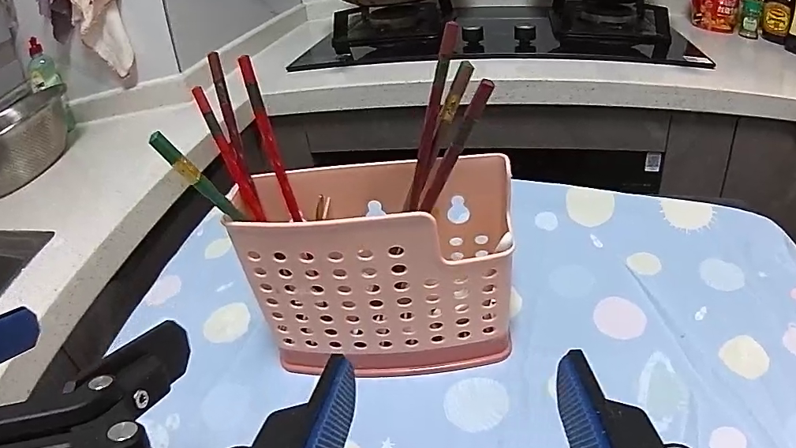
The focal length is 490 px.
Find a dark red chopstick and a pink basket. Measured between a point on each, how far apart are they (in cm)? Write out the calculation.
Dark red chopstick: at (485, 86), depth ≈ 23.7 cm
Pink basket: at (402, 293), depth ≈ 31.4 cm
Offset in the image plane ≈ 12.1 cm
Depth offset = 31.4 - 23.7 = 7.7 cm
Distance = √(offset in the image plane² + depth offset²) = √(12.1² + 7.7²) = 14.3 cm
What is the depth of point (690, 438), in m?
0.29
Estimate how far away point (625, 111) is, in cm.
69.9
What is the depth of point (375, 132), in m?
0.77
